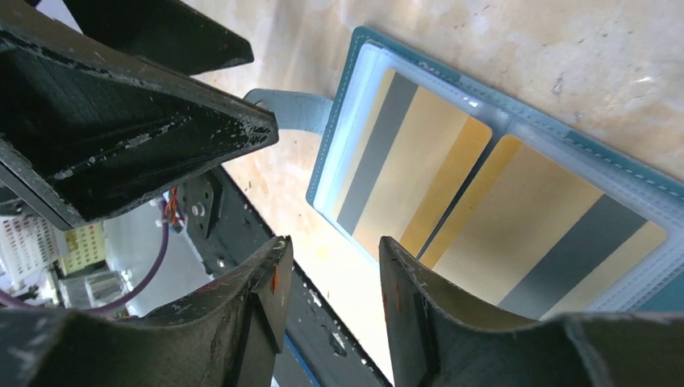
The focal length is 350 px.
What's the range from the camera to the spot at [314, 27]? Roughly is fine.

The camera is 19 centimeters from the spot at [314, 27].

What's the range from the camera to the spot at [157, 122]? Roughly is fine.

The camera is 12 centimeters from the spot at [157, 122].

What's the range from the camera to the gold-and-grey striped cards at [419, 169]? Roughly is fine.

The camera is 15 centimeters from the gold-and-grey striped cards at [419, 169].

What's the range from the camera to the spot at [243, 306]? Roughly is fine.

The camera is 8 centimeters from the spot at [243, 306].

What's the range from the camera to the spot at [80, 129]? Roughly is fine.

The camera is 12 centimeters from the spot at [80, 129].

